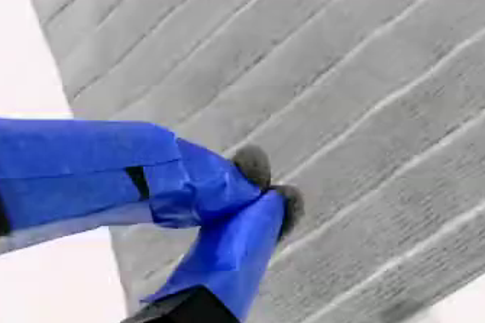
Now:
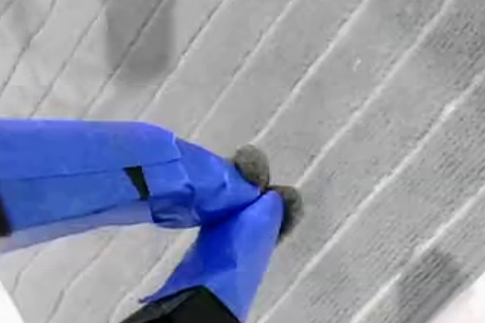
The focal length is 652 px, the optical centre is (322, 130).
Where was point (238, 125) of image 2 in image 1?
[374, 4]
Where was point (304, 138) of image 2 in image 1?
[444, 28]
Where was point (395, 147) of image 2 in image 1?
out of view
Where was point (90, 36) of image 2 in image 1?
out of view
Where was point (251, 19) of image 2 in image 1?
out of view
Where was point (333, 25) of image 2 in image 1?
out of view
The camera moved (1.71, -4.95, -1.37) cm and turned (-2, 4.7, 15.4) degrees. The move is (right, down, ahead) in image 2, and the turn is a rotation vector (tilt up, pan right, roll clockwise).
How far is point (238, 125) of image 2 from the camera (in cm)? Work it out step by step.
Same point in image 1: (374, 4)
Lens distortion: small
With the camera's turn undone = (374, 4) rotated by (2, -4.7, -15.4) degrees = (283, -22)
Disparity in y = -22 − 125 = -147 px
Pixels from centre = -22 − 130 = -152 px
Depth = (focal length × move down − pixels from centre × move ahead) / disparity = (652 × (-4.95) − (-152) × (-1.37)) / (-147) = (-3227.4 − 208.24) / (-147) = -3435.64 / (-147) = 23.4 cm
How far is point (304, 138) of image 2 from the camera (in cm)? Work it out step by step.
Same point in image 1: (444, 28)
Lens distortion: small
With the camera's turn undone = (444, 28) rotated by (2, -4.7, -15.4) degrees = (356, -16)
Disparity in y = -16 − 138 = -154 px
Pixels from centre = -16 − 130 = -146 px
Depth = (focal length × move down − pixels from centre × move ahead) / disparity = (652 × (-4.95) − (-146) × (-1.37)) / (-154) = (-3227.4 − 200.02) / (-154) = -3427.42 / (-154) = 22.3 cm
